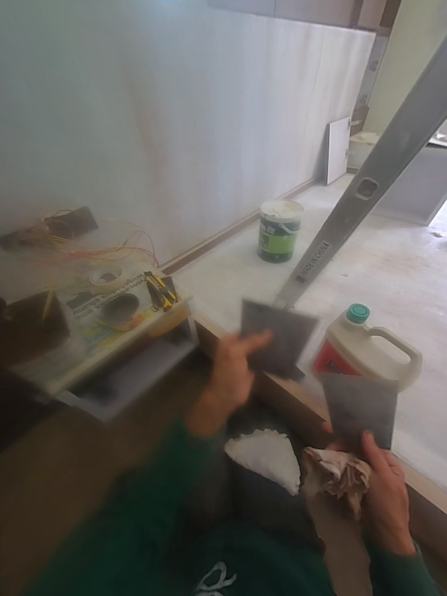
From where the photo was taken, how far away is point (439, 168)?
0.991 m

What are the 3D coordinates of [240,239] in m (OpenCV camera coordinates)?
(0.088, -0.302, 1.097)

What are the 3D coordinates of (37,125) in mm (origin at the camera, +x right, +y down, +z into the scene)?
(-416, -387, 478)

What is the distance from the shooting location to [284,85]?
0.954 m

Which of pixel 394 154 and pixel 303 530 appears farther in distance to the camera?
pixel 303 530

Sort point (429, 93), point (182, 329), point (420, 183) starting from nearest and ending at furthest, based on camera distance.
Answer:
point (429, 93) < point (182, 329) < point (420, 183)

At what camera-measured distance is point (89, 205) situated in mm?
620

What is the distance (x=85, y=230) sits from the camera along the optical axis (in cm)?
62.9

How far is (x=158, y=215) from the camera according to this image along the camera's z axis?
31.44 inches

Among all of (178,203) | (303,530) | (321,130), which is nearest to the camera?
(303,530)

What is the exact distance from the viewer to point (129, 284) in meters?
0.602

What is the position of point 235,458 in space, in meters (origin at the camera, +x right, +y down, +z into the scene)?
(0.031, 0.402, 0.536)

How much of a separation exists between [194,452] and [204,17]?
1.068 metres

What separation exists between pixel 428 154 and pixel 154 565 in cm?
158.9

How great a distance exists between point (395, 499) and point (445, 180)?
1.377 metres

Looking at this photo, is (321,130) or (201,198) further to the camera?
(321,130)

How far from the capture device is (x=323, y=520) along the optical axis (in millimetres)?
574

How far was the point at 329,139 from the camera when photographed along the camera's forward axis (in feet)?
4.711

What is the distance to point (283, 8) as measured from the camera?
0.826 metres

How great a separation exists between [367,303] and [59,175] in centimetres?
103.8

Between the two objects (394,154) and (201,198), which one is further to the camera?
(201,198)

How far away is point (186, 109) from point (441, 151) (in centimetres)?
111.6

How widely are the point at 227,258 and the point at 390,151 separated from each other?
72.4cm
